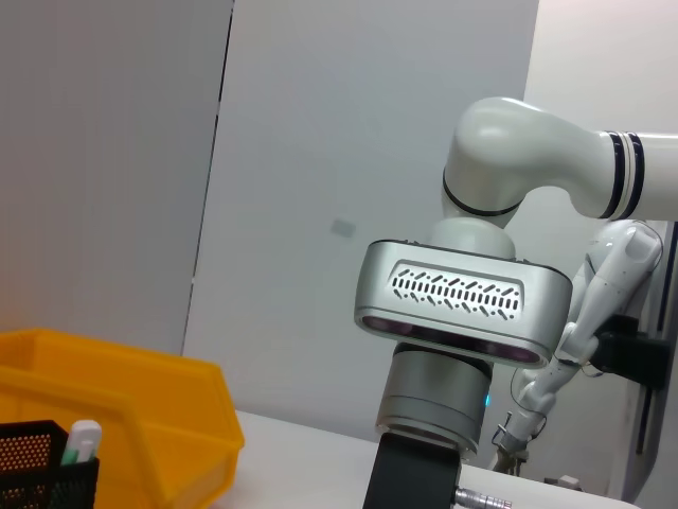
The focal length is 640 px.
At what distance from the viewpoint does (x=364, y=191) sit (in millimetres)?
839

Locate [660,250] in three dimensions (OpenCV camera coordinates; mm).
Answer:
(881, -17, 1750)

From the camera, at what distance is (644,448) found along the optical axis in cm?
180.8

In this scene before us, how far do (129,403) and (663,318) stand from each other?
1.767 metres

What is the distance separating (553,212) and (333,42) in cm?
179.4

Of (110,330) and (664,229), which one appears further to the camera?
(664,229)

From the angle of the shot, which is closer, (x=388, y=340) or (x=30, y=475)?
(x=30, y=475)

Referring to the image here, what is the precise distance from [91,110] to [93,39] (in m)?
0.066

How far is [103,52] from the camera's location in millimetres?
631

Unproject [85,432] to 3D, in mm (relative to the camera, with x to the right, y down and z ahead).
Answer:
(-122, 86, 322)

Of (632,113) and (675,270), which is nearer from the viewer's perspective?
(675,270)

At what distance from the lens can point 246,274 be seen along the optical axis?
34.16 inches

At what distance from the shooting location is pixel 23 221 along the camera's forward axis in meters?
0.566

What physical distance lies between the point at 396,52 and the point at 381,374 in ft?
1.359

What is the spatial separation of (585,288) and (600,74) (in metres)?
0.849

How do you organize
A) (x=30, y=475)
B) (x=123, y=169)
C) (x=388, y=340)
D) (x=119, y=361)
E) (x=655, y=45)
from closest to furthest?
(x=30, y=475) < (x=119, y=361) < (x=123, y=169) < (x=388, y=340) < (x=655, y=45)

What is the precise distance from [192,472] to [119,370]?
0.463 ft

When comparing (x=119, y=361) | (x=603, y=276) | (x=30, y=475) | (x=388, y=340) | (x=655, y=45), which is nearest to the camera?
(x=30, y=475)

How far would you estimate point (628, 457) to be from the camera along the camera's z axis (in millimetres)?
1840

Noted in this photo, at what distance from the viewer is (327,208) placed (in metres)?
0.847

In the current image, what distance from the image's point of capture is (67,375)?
0.578 metres

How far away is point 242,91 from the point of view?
0.863m

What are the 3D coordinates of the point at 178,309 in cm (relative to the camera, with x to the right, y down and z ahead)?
(-20.6, 7.0, 86.9)
